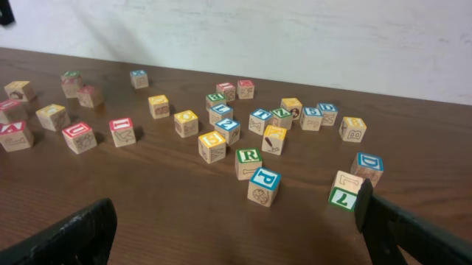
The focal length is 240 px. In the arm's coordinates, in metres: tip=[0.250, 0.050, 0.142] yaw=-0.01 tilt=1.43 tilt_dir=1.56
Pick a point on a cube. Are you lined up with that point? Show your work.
Cube: at (264, 181)
Going straight down, the gripper lands: below the image
Offset right in the image ≈ 0.039 m
Offset up in the image ≈ 0.141 m
Image right, in the arm's axes = (cos(yaw), sin(yaw)) = (cos(-0.01), sin(-0.01)) = (1.000, -0.010)
Image up, in the arm's axes = (-sin(yaw), cos(yaw)) = (0.010, 1.000)
Move = offset right × image right + offset up × image up = 0.039 × (1.000, -0.010) + 0.141 × (0.010, 1.000) = (0.040, 0.141) m
Goal = tip + move = (0.250, 0.050) + (0.040, 0.141) = (0.290, 0.191) m
Length of the move = √(0.040² + 0.141²) = 0.147 m
Lined up (within 0.02 m)? 0.147 ≥ 0.02, so no
